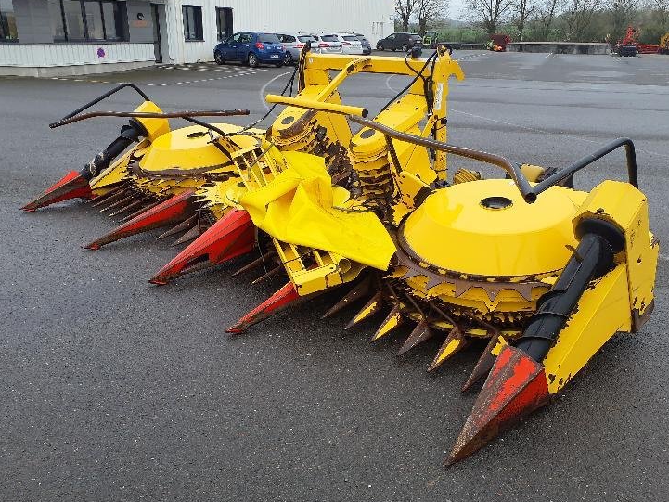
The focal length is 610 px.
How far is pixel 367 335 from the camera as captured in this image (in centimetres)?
393

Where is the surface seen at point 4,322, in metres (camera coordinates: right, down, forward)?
(-2.31, 0.50, 4.24)

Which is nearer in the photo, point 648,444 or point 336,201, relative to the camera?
point 648,444

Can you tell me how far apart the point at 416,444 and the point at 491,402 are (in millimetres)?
520

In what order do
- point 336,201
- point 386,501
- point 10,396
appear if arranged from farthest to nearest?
1. point 336,201
2. point 10,396
3. point 386,501

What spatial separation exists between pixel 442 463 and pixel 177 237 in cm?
377

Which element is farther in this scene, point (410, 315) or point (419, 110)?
point (419, 110)

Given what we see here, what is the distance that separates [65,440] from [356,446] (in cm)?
147

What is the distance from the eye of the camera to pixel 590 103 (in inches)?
656

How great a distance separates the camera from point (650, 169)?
876 centimetres

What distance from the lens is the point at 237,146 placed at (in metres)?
5.84

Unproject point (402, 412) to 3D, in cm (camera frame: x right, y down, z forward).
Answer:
(36, 86, 321)

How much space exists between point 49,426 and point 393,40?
41.2m

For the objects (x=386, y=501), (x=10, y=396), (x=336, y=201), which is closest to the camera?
(x=386, y=501)

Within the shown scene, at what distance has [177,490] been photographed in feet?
8.99

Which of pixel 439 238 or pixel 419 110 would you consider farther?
pixel 419 110

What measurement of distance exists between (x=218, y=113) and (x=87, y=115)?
4.01 ft

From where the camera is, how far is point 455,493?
8.79 ft

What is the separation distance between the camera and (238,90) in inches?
719

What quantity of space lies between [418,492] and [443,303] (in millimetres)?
1145

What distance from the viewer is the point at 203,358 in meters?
3.76

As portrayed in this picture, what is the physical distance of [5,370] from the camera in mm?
3666

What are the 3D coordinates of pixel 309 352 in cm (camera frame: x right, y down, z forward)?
(-16, 63, 380)
